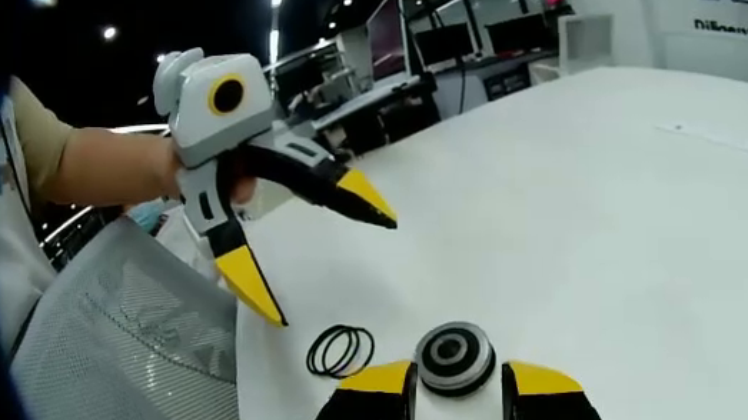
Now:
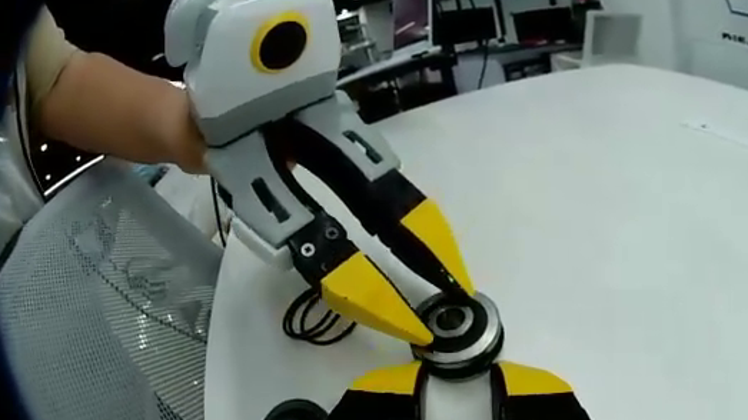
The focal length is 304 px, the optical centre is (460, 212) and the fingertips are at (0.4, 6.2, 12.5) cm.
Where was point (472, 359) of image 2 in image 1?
[468, 380]
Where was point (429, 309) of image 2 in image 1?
[430, 341]
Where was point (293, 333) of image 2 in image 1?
[317, 370]
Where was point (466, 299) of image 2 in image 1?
[461, 330]
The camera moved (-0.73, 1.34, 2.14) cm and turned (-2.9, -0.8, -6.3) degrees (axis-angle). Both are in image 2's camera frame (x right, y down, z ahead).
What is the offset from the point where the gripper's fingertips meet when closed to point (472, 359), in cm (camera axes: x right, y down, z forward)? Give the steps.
Match in image 1: (468, 380)
Lens distortion: too large to triangulate
Depth ≈ 11.4 cm
Right of the camera ≈ 0.5 cm
Down from the camera ≈ 6.0 cm
From the fingertips = (right, down, depth) - fingertips = (0.5, 6.0, 11.4) - (0.4, 6.2, 12.5) = (0.1, -0.2, -1.1) cm
Would closing now pinch that exact spot? yes
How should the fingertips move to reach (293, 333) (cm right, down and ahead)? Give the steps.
Match in image 1: (317, 370)
Lens distortion: too large to triangulate
Depth ≈ 15.3 cm
Right of the camera ≈ -10.0 cm
Down from the camera ≈ 7.3 cm
From the fingertips = (right, down, depth) - fingertips = (-10.0, 7.3, 15.3) - (0.4, 6.2, 12.5) = (-10.4, 1.1, 2.8) cm
Would closing now pinch that exact spot? no
